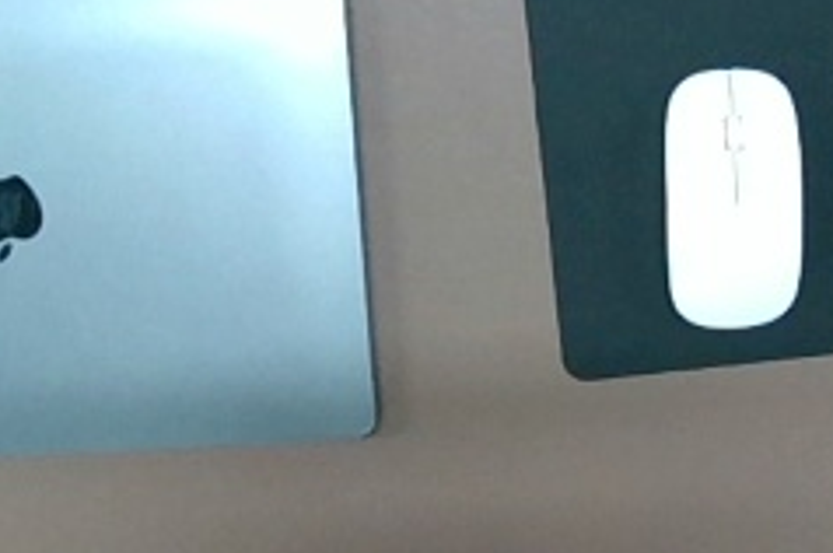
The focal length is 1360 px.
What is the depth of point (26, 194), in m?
0.59
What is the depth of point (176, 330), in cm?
59.9
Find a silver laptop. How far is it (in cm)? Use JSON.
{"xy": [15, 211], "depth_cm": 59.0}
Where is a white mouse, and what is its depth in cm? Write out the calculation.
Pixel: (729, 117)
Endpoints: (733, 71), (733, 327)
Span in pixels = 327 - 71 = 256 px
Real span ≈ 11.2 cm
Depth = focal length × real span / span in pixels = 1360 × 11.2 / 256 = 59.5 cm
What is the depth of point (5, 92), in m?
0.58
